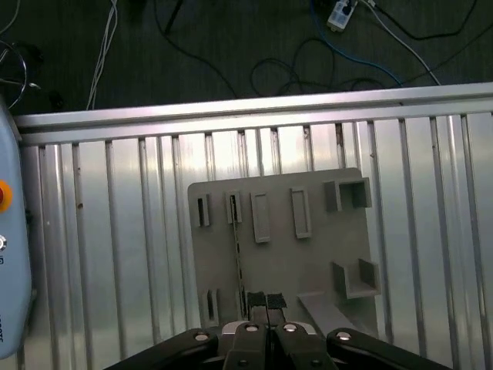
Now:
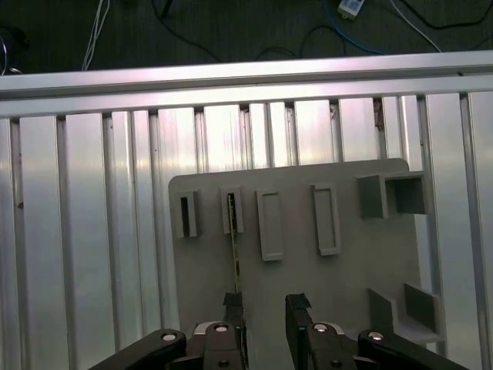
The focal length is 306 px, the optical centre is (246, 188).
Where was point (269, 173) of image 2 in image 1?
[260, 180]
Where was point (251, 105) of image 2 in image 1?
[246, 130]
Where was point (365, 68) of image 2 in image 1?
[329, 101]
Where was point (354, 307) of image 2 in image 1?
[322, 275]
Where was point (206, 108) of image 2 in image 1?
[213, 133]
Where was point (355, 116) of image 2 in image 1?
[322, 137]
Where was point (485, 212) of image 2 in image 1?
[418, 205]
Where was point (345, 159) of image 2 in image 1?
[315, 169]
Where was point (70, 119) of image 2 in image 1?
[115, 143]
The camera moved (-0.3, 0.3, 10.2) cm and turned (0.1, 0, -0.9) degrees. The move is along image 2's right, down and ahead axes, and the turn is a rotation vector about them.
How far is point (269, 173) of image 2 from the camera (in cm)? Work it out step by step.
Match in image 1: (260, 180)
Lens distortion: small
With the camera's turn undone = (260, 180) rotated by (-0.1, 0, 0.9) degrees = (260, 181)
Shift in x = 260 - 269 = -9 px, too small to triangulate
Depth by eye ≈ 25.7 cm
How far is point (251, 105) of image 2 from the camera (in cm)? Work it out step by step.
Match in image 1: (246, 130)
Lens distortion: small
With the camera's turn undone = (246, 130) rotated by (-0.1, 0, 0.9) degrees = (247, 131)
Shift in y = 131 - 105 = 26 px
Pixels from centre = 131 - 188 = -57 px
Depth = (focal length · move down - pixels from centre · move ahead) / shift = (306 · 0.3 - (-57) · 10.2) / 26 = (91.8 - (-581.4)) / 26 = 673.2 / 26 = 25.9 cm
